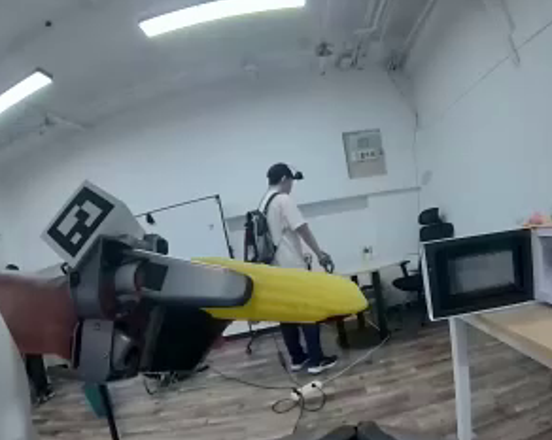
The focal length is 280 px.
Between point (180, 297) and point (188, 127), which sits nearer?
point (180, 297)

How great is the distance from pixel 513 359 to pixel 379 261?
1.60 metres

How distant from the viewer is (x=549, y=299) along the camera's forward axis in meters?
0.56

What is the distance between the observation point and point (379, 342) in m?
2.26

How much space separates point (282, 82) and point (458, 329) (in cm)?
326.8

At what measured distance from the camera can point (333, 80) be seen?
10.861 feet

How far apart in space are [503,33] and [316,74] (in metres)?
2.16

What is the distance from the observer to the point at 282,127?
10.922 feet

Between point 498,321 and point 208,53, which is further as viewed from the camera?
point 208,53

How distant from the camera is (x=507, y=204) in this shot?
165.6 cm

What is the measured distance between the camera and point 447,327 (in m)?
2.19

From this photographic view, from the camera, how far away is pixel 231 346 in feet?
10.13

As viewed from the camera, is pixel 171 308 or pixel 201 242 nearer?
pixel 171 308

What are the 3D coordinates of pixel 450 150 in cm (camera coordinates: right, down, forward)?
(159.8, -73.6, 240.2)

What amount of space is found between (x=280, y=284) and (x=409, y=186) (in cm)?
330.2

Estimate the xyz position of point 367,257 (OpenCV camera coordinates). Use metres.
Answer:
(0.915, 0.368, 2.775)

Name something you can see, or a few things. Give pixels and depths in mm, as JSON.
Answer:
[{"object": "corn", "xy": [290, 293], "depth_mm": 203}]

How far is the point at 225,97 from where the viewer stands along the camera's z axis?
134.87 inches
